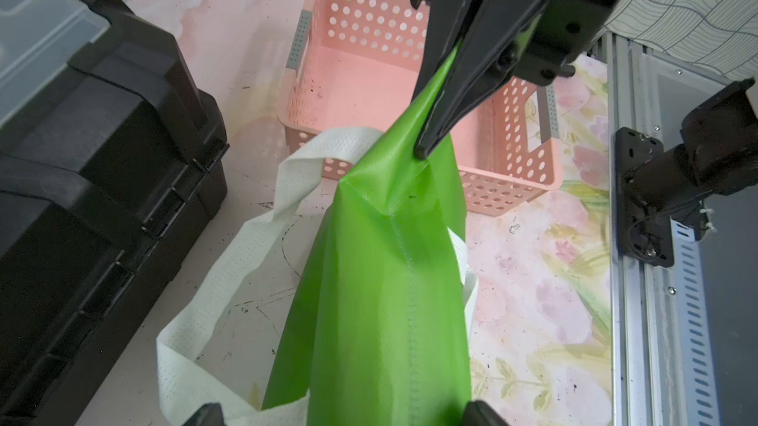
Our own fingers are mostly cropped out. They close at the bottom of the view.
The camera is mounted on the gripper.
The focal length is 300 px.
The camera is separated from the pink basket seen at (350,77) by 41.7 cm.
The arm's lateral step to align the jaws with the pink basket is 1.0 cm right.
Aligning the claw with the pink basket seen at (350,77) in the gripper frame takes 1.0 cm right and 9.5 cm up.
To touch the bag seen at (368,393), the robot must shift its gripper 0.7 cm right, 1.2 cm up and 0.1 cm back.
